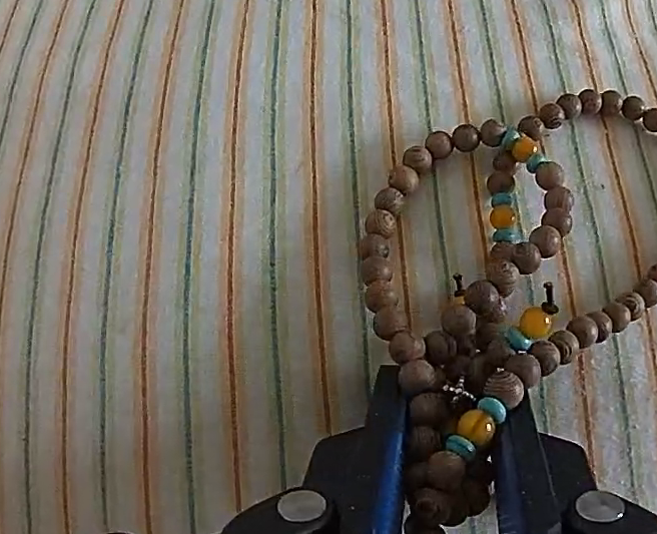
Q: The spot at (639, 450) closer than 200 millimeters to the lens? (Y/N)
A: Y
Q: What's the depth of the spot at (597, 89) in this frame in millimetres? Use a full sentence.
A: From the lens, the spot at (597, 89) is about 151 millimeters away.
Q: Estimate depth: the spot at (372, 171). Give it in millimetres. Use a full sentence.
A: The distance from the camera to the spot at (372, 171) is 142 millimeters.
Q: Check: the spot at (201, 248) nearer than 200 millimeters to camera? (Y/N)
A: Y
Q: From where this photo was taken, how far away is the spot at (186, 462) in millimetres? Use a full sentence.
A: From the lens, the spot at (186, 462) is about 121 millimeters away.
Q: what is distance of the spot at (447, 232) to the camera
Give it in millimetres. Use a full sentence.
A: The range from the camera to the spot at (447, 232) is 137 millimeters.
Q: Let me know the depth of the spot at (222, 454). Give it in millimetres. Use a full sentence.
A: The camera is separated from the spot at (222, 454) by 121 millimeters.
